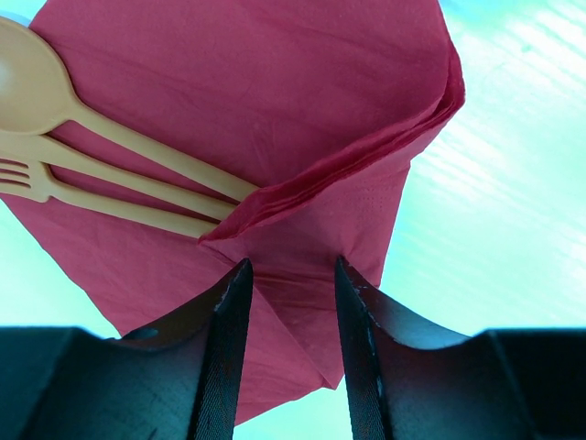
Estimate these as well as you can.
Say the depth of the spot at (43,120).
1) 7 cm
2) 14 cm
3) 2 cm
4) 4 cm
2) 14 cm
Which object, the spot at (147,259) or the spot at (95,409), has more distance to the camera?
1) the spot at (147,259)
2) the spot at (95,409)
1) the spot at (147,259)
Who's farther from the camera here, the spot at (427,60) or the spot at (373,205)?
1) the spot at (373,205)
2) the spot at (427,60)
1) the spot at (373,205)
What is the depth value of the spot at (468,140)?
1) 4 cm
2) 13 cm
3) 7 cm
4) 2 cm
2) 13 cm
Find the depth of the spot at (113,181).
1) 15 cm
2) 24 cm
1) 15 cm
